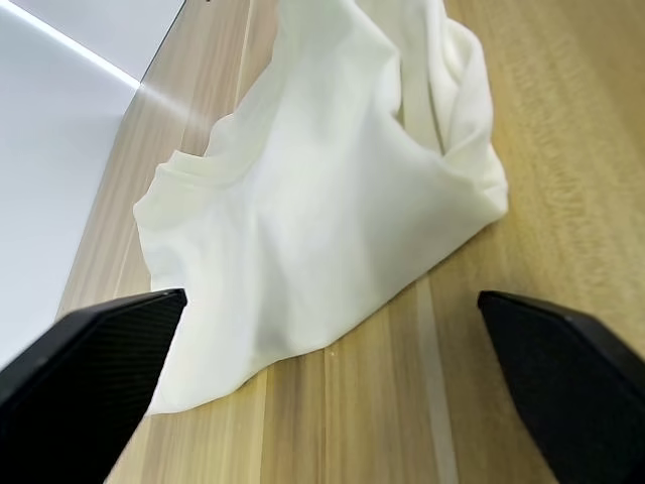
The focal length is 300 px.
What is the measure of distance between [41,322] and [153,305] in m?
0.745

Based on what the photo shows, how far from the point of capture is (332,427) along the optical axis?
0.401 feet

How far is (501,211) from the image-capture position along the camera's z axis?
96mm

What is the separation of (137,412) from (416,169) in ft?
0.362

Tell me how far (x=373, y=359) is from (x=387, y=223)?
53mm

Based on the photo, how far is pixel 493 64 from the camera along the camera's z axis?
117 mm

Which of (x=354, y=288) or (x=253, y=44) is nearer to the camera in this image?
(x=354, y=288)

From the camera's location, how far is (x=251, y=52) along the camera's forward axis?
29.4cm

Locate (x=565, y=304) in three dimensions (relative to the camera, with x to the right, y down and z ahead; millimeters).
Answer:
(65, 11, 83)

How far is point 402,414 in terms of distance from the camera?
10.4cm

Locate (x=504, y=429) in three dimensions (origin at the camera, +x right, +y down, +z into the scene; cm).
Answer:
(4.9, 4.6, 8.5)

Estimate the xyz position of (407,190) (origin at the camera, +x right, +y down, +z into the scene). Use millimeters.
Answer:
(30, -27, 113)

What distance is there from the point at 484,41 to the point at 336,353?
141 millimetres

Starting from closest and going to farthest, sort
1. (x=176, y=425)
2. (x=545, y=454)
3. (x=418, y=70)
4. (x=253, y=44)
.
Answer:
(x=545, y=454) < (x=418, y=70) < (x=176, y=425) < (x=253, y=44)

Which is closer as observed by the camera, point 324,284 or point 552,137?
point 552,137

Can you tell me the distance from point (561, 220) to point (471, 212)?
0.079 feet

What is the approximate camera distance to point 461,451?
0.090 metres

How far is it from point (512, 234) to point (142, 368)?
0.364ft

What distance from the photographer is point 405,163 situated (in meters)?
0.114

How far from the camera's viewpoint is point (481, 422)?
0.089 metres

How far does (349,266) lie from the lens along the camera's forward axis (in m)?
0.132

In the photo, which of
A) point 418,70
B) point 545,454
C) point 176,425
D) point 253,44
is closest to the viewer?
point 545,454
